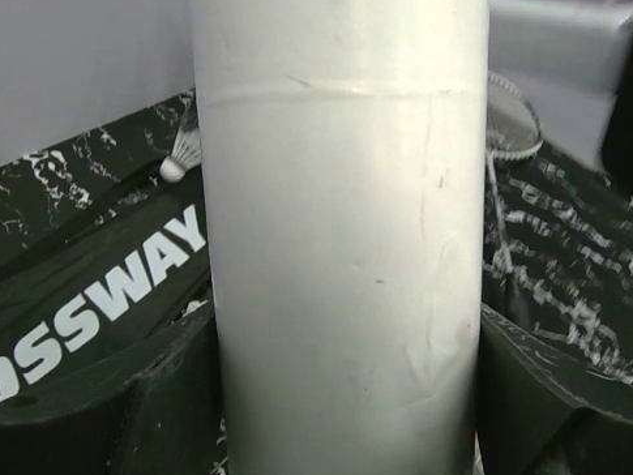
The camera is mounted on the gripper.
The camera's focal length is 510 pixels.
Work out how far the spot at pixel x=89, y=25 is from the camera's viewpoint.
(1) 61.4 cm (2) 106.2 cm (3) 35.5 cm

(1)

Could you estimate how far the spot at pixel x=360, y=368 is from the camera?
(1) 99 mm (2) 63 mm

(1)

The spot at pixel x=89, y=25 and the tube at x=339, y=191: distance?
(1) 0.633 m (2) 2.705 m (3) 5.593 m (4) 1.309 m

(1)

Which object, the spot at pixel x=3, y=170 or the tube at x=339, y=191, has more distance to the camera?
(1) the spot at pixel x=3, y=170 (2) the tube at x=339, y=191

(1)

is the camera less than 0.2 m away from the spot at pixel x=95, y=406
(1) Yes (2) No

(1)

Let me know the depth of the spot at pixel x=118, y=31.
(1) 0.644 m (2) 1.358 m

(1)

